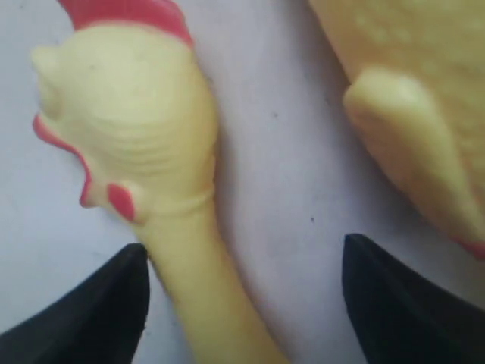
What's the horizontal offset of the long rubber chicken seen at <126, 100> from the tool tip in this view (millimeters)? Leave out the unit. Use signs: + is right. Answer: -31
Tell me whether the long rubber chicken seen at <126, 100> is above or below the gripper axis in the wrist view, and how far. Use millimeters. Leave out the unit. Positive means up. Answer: 56
